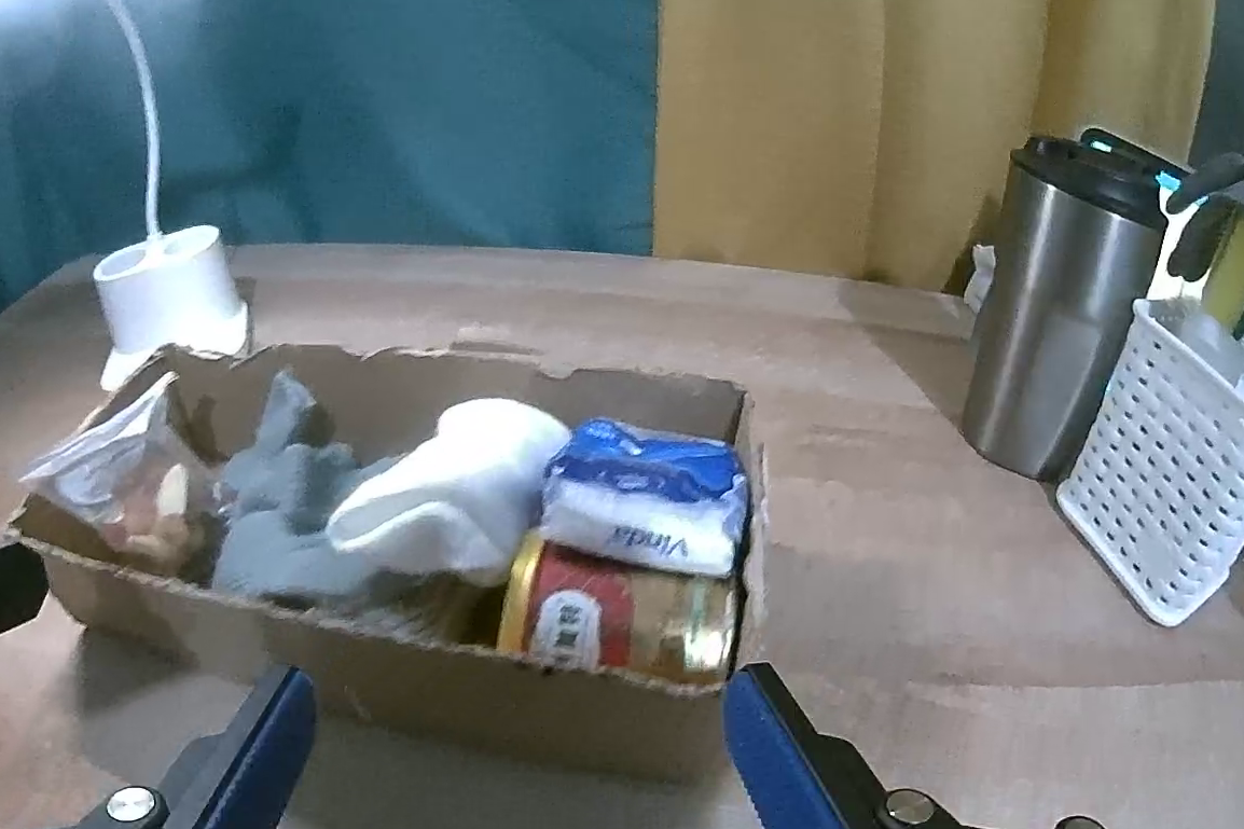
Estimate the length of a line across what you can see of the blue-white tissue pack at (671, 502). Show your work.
True size ≈ 5.7 cm
Endpoints: (545, 478), (745, 517)
Size in the image = √((745 − 545)² + (517 − 478)²) = 204 px
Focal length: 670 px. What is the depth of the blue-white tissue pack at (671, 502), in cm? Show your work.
Depth = focal length × true size / size in the image = 670 × 5.7 / 204 = 18.7 cm
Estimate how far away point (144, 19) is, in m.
0.374
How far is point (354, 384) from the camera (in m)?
0.260
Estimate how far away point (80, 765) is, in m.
0.193
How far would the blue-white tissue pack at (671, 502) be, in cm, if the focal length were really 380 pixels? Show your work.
Depth = focal length × true size / size in the image = 380 × 5.7 / 204 = 10.6 cm
